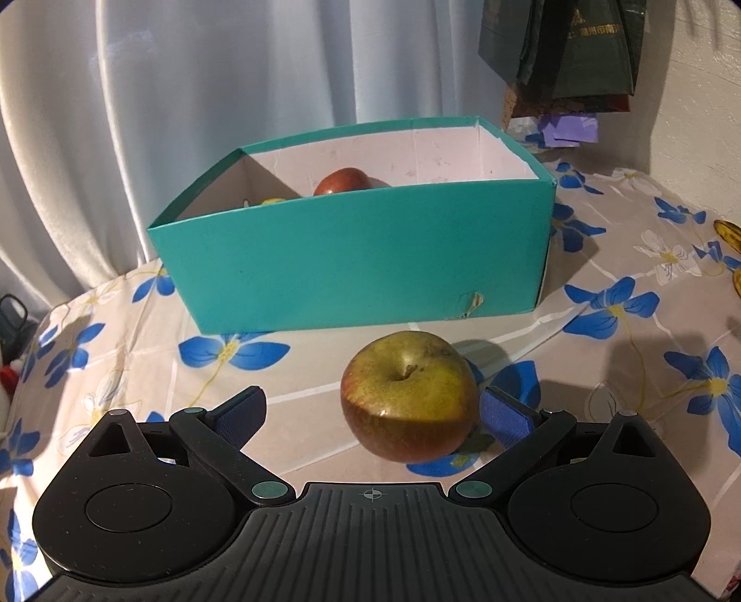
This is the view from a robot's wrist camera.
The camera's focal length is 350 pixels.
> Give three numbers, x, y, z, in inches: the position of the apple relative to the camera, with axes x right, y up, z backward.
[0.7, -1.5, -5.7]
